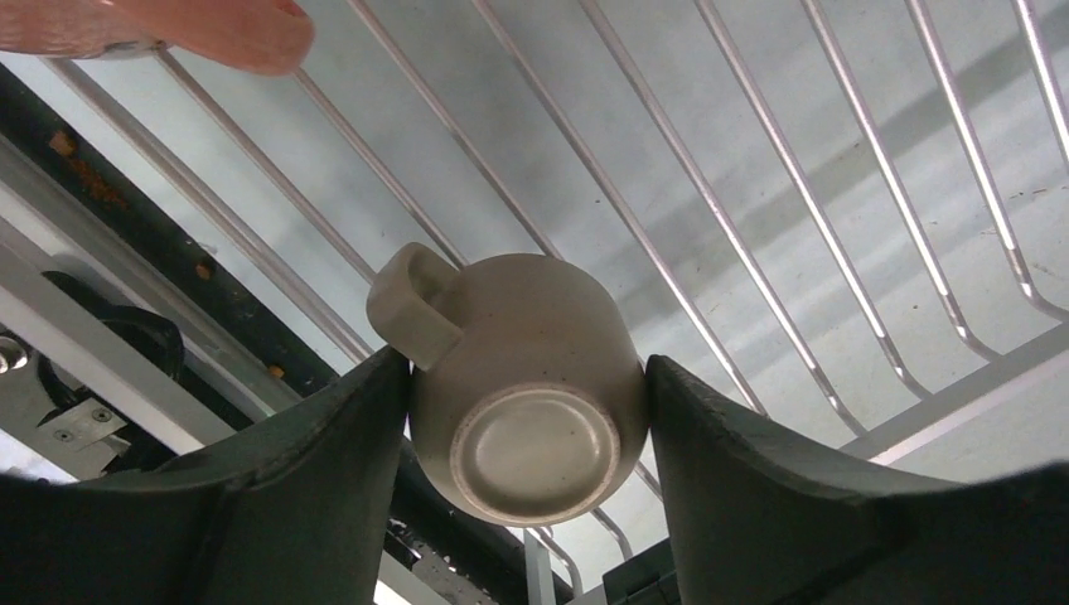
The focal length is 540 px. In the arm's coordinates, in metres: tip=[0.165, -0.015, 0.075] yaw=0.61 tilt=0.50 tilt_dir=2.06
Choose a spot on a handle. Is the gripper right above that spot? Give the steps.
Handle: at (417, 330)
Spot straight below the gripper: (531, 369)
Gap right in the image ≈ -0.026 m
Gap up in the image ≈ 0.023 m
Image right, in the arm's axes = (cos(yaw), sin(yaw)) = (cos(0.61), sin(0.61)) = (0.820, 0.573)
Image up, in the arm's axes = (-sin(yaw), cos(yaw)) = (-0.573, 0.820)
Move = gap right × image right + gap up × image up = -0.026 × (0.820, 0.573) + 0.023 × (-0.573, 0.820) = (-0.034, 0.004) m
New position = tip + move = (0.165, -0.015) + (-0.034, 0.004) = (0.131, -0.011) m
Distance to move = √((-0.034)² + 0.004²) = 0.034 m
Lined up (within 0.02 m)? 0.034 ≥ 0.02, so no
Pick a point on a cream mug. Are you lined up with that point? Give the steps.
Cream mug: at (528, 416)
Spot straight below the gripper: (531, 369)
Gap right in the image ≈ -0.002 m
Gap up in the image ≈ 0.008 m (measured in the arm's xy plane; from this camera angle, the point appears below the landing spot)
Image right, in the arm's axes = (cos(yaw), sin(yaw)) = (cos(0.61), sin(0.61)) = (0.820, 0.573)
Image up, in the arm's axes = (-sin(yaw), cos(yaw)) = (-0.573, 0.820)
Move = gap right × image right + gap up × image up = -0.002 × (0.820, 0.573) + 0.008 × (-0.573, 0.820) = (-0.006, 0.005) m
New position = tip + move = (0.165, -0.015) + (-0.006, 0.005) = (0.159, -0.010) m
Distance to move = √((-0.006)² + 0.005²) = 0.008 m
Lined up (within 0.02 m)? 0.008 < 0.02, so yes
